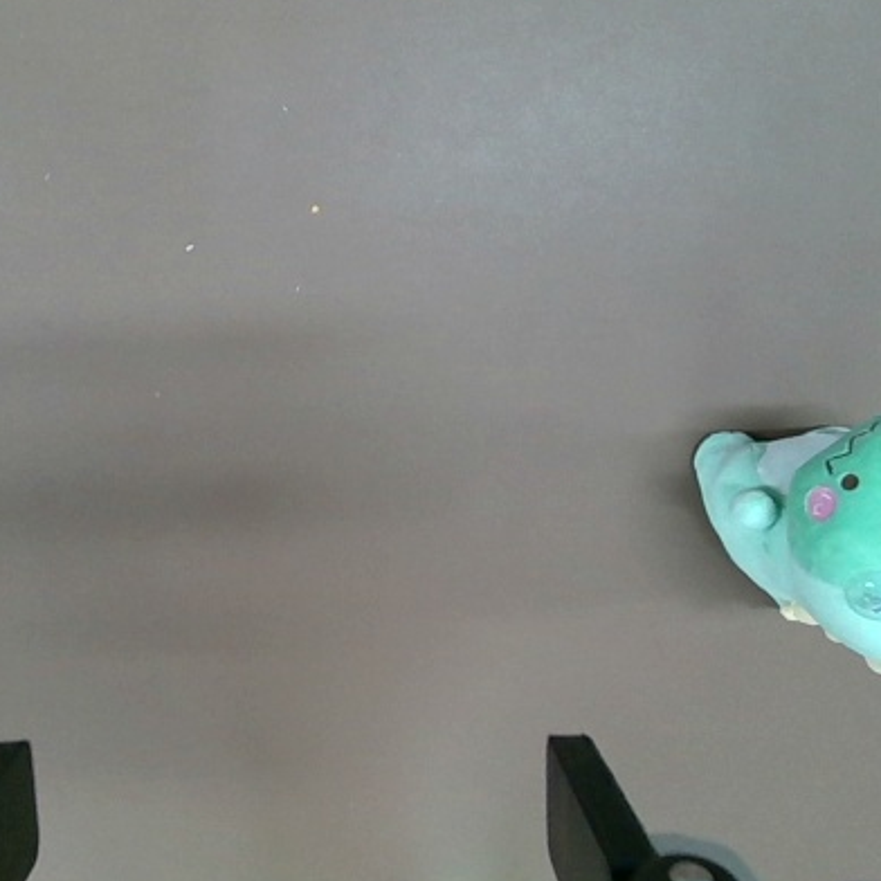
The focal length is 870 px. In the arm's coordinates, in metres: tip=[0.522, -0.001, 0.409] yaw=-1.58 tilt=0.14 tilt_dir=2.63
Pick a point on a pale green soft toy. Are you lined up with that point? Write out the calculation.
Pale green soft toy: pixel (879, 533)
Spot straight below the gripper: (367, 381)
Error right in the image ≈ 0.244 m
Error up in the image ≈ -0.044 m
Image right, in the arm's axes = (cos(yaw), sin(yaw)) = (cos(-1.58), sin(-1.58)) = (-0.009, -1.000)
Image up, in the arm's axes = (-sin(yaw), cos(yaw)) = (1.000, -0.009)
Move = error right × image right + error up × image up = 0.244 × (-0.009, -1.000) + (-0.044) × (1.000, -0.009) = (-0.046, -0.244) m
Goal = tip + move = (0.522, -0.001) + (-0.046, -0.244) = (0.476, -0.245) m
Distance to move = √((-0.046)² + (-0.244)²) = 0.248 m
Lined up (within 0.02 m)? 0.248 ≥ 0.02, so no
